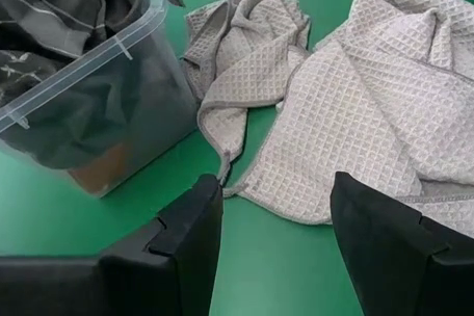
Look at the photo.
Query: Is the gap between the fingertips and the light grey towel at (426,109) smaller than 13 cm?
A. No
B. Yes
Result: A. No
